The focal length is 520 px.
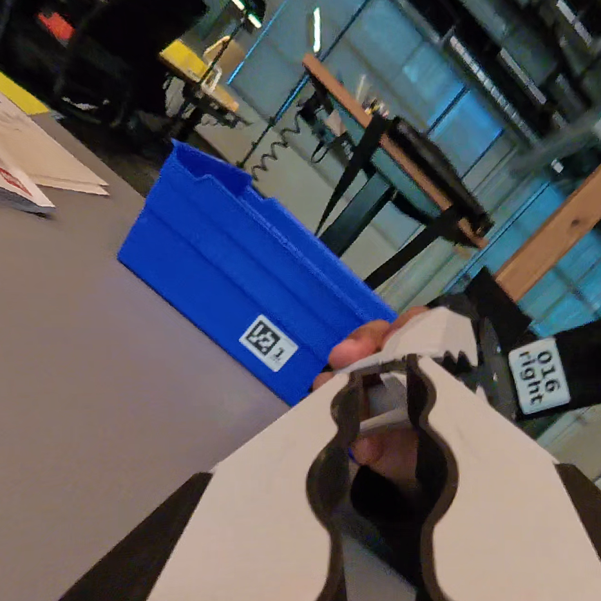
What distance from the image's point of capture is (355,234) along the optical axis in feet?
5.969

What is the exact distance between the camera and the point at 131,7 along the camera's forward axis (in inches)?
86.58

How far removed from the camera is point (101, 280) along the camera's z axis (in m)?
0.412

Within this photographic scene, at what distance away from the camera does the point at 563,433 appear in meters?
3.623

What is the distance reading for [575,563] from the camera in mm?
64

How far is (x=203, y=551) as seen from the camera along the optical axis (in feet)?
0.246

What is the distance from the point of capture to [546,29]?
484.5 cm

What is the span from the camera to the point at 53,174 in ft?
1.718

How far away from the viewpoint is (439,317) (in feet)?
0.666

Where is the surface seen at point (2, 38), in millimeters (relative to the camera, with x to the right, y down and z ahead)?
(-918, -779, 2128)
